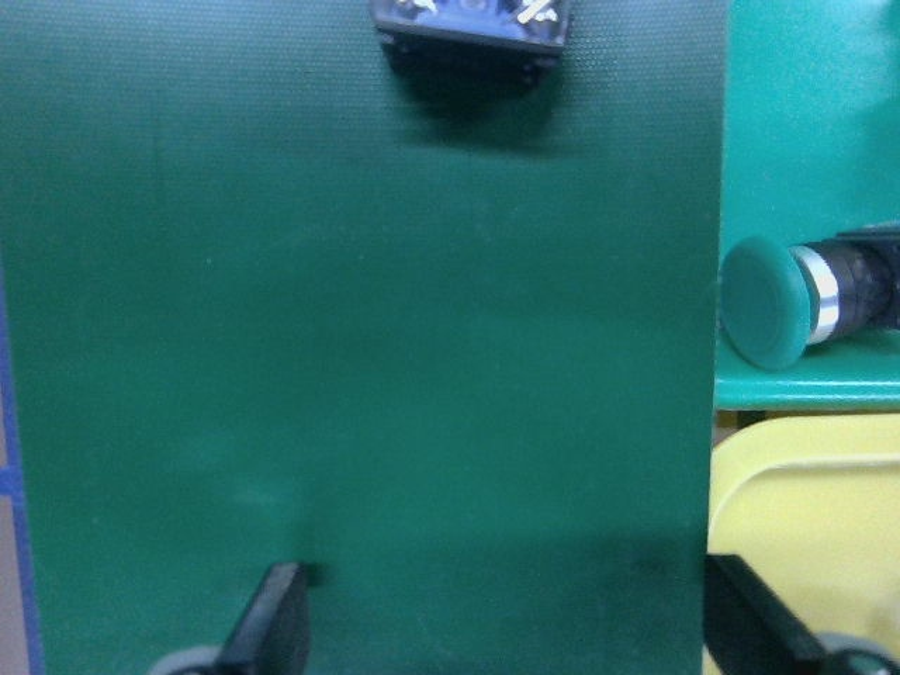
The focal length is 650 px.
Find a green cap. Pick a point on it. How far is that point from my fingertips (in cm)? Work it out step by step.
Where the fingertips would meet: at (500, 573), depth ≈ 16.0 cm
Green cap: at (767, 312), depth ≈ 18.3 cm
Ahead = object depth - fingertip depth = 18.3 - 16.0 = 2.3 cm
Right of the fingertips ≈ 7.6 cm
Down from the fingertips ≈ -6.5 cm
Straight-line distance = √(ahead² + right² + down²) = √(2.3² + 7.6² + (-6.5)²) = 10.3 cm
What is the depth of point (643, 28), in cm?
13.4
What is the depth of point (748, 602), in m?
0.123
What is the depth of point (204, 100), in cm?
12.9
